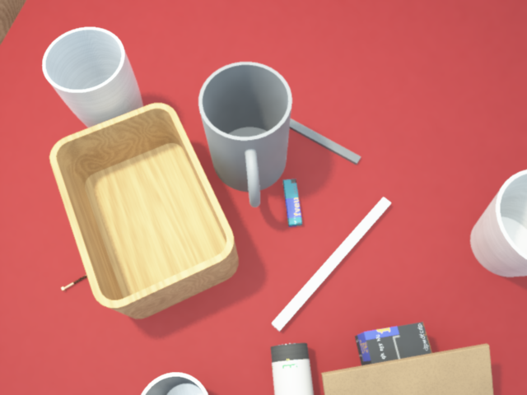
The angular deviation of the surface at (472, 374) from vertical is 61°.
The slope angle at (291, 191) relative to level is 0°.
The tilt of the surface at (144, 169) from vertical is 90°.
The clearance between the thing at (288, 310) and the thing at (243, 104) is 8.5cm.
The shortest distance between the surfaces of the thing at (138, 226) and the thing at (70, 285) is 2.0cm.
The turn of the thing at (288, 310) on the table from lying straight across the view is 47°.
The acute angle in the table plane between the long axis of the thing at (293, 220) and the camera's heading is 5°.
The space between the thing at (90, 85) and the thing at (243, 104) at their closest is 7.4cm.
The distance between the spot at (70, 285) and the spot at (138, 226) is 8.4cm.
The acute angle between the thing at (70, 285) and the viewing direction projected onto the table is 58°.
